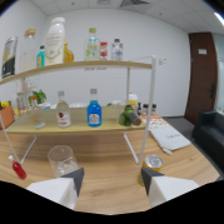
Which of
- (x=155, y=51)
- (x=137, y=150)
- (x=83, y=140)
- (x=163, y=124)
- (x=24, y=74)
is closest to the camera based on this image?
(x=24, y=74)

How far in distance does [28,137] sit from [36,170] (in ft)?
0.932

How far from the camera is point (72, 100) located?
6.619 ft

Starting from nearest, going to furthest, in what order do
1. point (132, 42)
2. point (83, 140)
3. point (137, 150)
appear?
point (137, 150) < point (83, 140) < point (132, 42)

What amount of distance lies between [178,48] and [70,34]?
8.045ft

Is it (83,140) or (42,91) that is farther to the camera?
(42,91)

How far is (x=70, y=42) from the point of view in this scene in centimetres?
162.7

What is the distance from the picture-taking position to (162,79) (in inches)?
86.11

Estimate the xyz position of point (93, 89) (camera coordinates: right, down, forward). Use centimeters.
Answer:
(-4.7, -5.7, 27.1)

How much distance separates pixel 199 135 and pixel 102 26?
2.681 meters

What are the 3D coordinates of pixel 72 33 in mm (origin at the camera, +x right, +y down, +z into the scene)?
(-747, -1518, 1561)

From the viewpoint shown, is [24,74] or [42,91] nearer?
[24,74]

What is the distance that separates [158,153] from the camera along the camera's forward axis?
1.345 ft

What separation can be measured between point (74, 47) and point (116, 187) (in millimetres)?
2136

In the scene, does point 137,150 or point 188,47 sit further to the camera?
point 188,47

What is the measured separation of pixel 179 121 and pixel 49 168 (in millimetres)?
2897

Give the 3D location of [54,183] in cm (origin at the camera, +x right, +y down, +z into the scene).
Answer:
(-5.2, 6.3, 7.2)

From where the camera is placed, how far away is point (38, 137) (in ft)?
1.580

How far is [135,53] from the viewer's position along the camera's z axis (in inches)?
75.17

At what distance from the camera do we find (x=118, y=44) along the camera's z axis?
32.5 cm

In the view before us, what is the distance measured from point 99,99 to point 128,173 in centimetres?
187.0

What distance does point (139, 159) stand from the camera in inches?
13.64

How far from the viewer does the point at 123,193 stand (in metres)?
0.246
